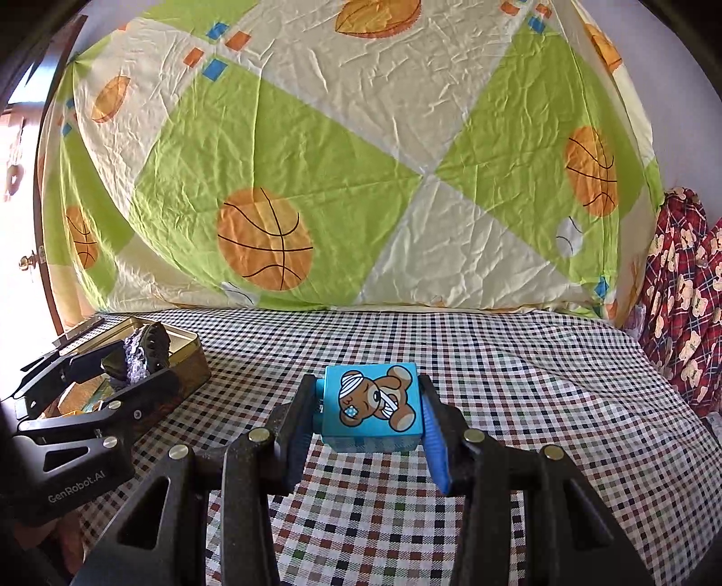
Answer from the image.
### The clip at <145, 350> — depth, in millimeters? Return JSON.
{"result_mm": 133}

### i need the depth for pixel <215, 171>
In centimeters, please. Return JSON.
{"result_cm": 33.5}

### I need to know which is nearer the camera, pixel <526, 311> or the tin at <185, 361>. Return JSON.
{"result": "tin at <185, 361>"}

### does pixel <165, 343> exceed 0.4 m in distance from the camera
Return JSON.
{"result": false}

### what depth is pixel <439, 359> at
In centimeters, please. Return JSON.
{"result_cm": 31.0}

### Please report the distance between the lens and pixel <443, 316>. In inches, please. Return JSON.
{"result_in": 15.9}

